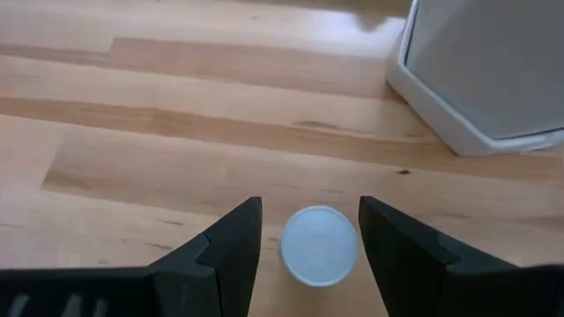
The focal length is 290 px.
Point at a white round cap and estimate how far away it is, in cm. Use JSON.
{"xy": [319, 245], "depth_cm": 9.5}
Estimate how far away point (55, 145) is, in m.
0.18
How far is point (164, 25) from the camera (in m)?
0.21
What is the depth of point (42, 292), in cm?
3.5
